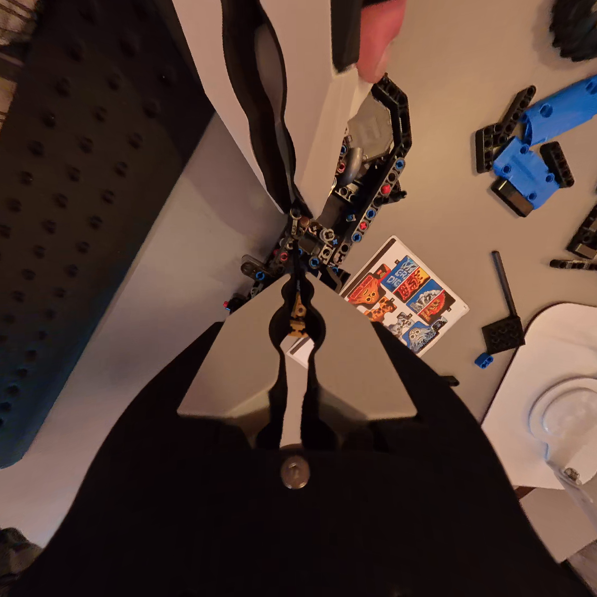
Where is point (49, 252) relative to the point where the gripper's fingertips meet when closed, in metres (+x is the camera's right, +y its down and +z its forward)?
(-0.183, -0.019, 0.031)

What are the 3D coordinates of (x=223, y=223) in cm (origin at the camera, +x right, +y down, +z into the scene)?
(-6.1, -6.1, 20.3)

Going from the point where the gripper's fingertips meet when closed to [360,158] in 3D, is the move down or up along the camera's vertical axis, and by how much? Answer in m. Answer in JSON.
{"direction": "up", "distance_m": 0.064}

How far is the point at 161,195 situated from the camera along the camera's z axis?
0.188 m

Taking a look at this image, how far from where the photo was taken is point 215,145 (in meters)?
0.186

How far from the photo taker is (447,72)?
0.177m

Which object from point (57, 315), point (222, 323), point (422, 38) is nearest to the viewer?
point (222, 323)

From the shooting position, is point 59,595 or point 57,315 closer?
point 59,595

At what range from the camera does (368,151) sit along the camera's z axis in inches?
5.81

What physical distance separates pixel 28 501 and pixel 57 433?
11.2 cm

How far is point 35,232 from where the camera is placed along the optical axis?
179mm

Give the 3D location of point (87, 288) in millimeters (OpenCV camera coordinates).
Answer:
(-165, -8, 196)

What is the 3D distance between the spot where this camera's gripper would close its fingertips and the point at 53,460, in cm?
34.5

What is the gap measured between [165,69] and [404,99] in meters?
0.145

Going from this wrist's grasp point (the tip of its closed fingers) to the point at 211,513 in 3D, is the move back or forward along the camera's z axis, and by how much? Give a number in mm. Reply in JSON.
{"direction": "back", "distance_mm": 109}

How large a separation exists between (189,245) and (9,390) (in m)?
0.203

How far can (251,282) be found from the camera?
0.219 m

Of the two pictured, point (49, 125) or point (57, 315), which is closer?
point (49, 125)

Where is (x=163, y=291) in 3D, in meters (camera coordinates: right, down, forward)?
(-0.118, -0.006, 0.218)

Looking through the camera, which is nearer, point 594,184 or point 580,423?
point 594,184

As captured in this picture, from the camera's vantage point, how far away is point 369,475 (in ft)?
0.160

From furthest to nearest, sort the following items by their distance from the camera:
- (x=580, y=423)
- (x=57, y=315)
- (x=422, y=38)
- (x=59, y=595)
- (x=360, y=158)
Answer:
(x=580, y=423) → (x=57, y=315) → (x=422, y=38) → (x=360, y=158) → (x=59, y=595)

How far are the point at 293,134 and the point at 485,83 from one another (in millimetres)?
181

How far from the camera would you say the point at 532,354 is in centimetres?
24.8

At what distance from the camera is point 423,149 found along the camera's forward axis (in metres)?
0.192

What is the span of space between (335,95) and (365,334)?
0.083 meters

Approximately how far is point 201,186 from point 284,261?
0.104 metres
